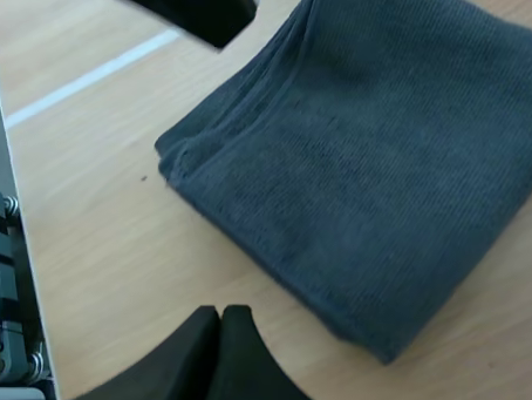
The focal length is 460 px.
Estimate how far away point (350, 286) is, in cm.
21.8
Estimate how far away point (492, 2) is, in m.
0.287
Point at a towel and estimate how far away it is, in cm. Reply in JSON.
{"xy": [400, 140], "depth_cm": 24.2}
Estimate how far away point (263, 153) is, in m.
0.251
